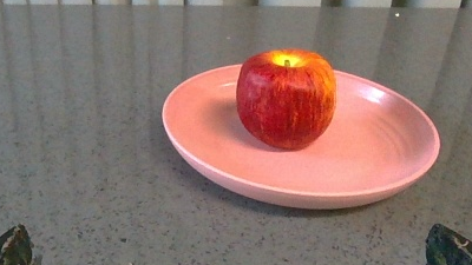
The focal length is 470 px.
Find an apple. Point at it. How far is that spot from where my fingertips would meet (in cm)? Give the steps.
Where the fingertips would meet: at (219, 231), depth ≈ 10.2 cm
Apple: at (286, 100), depth ≈ 31.0 cm
Ahead = object depth - fingertip depth = 31.0 - 10.2 = 20.8 cm
Right of the fingertips ≈ 6.2 cm
Down from the fingertips ≈ -4.3 cm
Total distance = √(ahead² + right² + down²) = √(20.8² + 6.2² + (-4.3)²) = 22.1 cm
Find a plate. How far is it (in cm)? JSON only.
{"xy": [379, 169], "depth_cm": 32.6}
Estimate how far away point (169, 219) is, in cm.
28.5
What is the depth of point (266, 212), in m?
0.291
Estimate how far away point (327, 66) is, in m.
0.331
